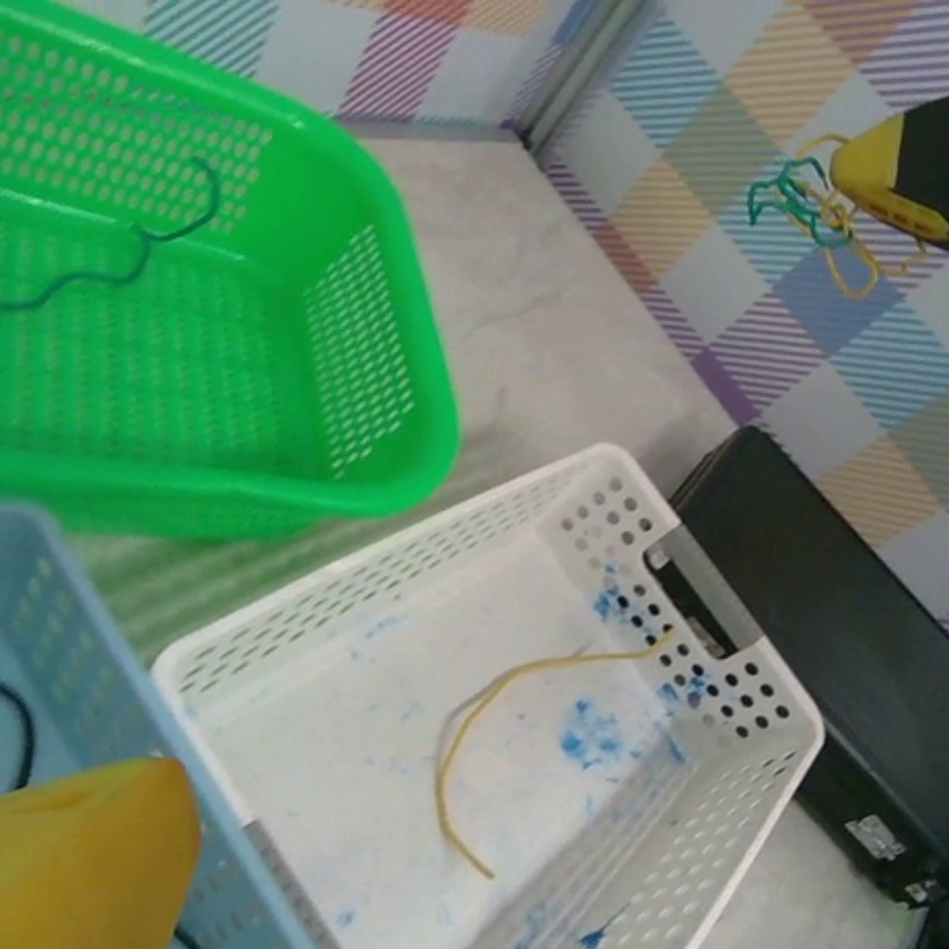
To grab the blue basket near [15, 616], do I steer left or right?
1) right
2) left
2
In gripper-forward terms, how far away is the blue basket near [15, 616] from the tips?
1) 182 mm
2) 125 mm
1
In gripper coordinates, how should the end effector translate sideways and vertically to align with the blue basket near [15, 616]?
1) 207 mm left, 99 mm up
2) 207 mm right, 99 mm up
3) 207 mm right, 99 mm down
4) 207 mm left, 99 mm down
4
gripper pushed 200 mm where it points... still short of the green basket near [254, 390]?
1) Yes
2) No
1
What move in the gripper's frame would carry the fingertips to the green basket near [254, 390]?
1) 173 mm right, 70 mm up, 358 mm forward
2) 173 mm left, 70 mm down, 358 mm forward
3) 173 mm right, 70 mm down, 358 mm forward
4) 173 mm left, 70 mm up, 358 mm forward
2
